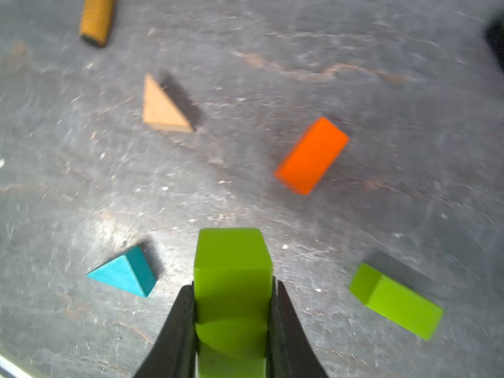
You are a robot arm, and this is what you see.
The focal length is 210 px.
the teal triangular prism seen at x=124, y=275 camera distance (mm) = 189
the orange cuboid seen at x=312, y=155 width (real) (mm) = 36
the orange cuboid seen at x=312, y=155 depth value (mm) = 192
depth of the tan triangular prism seen at x=163, y=109 (mm) = 190
camera depth of the lime-green cuboid seen at x=232, y=258 (mm) = 79
